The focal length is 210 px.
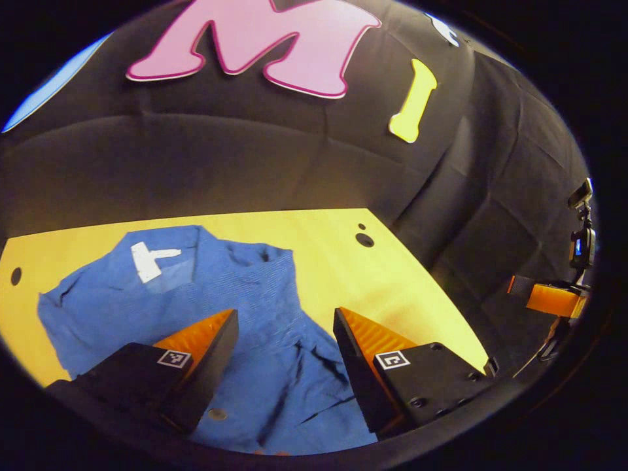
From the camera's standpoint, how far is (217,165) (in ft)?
1.01

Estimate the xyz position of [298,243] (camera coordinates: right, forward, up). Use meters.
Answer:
(-0.030, 0.415, -0.018)

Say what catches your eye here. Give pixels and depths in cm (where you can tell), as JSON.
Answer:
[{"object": "blue shirt", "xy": [260, 324], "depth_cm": 24.7}, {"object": "white tag", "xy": [150, 258]}]

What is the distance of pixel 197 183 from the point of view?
12.68 inches

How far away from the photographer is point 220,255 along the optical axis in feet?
1.00

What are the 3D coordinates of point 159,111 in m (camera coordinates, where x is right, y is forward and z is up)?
(-0.214, 0.188, 0.211)

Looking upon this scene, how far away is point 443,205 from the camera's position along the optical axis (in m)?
0.64

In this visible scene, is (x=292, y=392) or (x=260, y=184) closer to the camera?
(x=292, y=392)

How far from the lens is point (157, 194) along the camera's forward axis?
30.0cm

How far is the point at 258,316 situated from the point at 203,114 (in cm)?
34.7

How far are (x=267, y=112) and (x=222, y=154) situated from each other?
0.11 meters

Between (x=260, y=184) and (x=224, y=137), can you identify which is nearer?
(x=224, y=137)

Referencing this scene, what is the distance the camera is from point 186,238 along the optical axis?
1.022 feet

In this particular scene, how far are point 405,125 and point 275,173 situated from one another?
335 millimetres

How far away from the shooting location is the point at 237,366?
0.20 meters

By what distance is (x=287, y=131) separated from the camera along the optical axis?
30.4cm

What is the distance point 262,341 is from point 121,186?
37.4 cm

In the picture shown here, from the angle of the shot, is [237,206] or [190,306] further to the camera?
[237,206]
